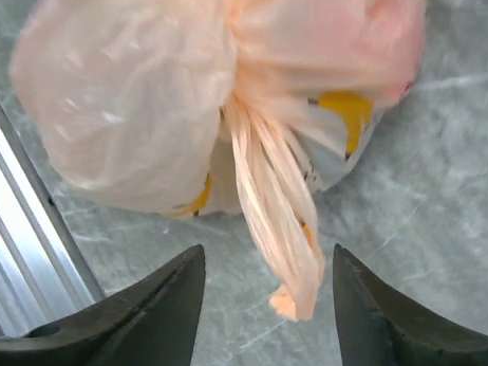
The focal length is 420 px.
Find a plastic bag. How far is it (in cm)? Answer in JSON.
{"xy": [125, 70], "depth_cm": 18.7}
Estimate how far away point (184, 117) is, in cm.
19.7
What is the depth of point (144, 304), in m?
0.092
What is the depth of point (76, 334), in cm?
7.2
